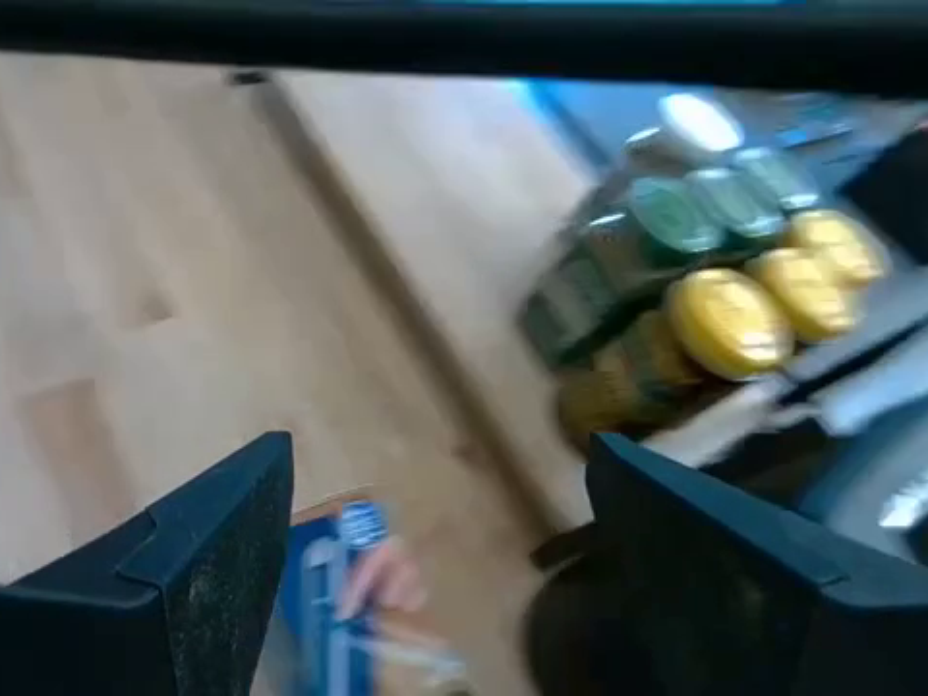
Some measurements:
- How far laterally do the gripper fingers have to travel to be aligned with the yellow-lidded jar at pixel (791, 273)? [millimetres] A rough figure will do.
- 179 millimeters right
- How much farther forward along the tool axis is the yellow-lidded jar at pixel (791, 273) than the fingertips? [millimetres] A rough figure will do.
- 188 millimeters
